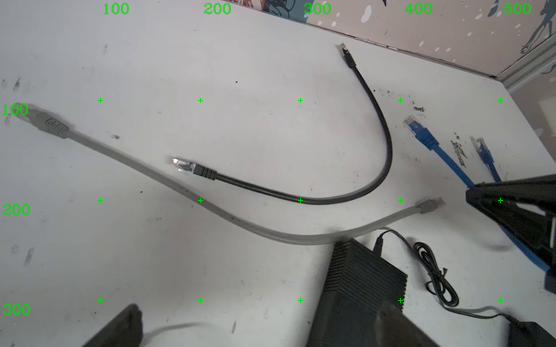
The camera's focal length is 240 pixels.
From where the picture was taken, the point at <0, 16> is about 226 millimeters away.
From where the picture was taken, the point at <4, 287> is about 145 millimeters away.
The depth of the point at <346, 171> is 311 millimeters.
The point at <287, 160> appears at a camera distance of 284 millimeters.
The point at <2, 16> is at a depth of 226 millimeters.
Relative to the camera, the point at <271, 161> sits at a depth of 274 millimeters.
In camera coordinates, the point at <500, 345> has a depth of 281 millimeters.
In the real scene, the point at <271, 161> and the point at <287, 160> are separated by 21 millimeters, point to point.
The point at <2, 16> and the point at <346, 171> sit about 411 millimeters from each other.
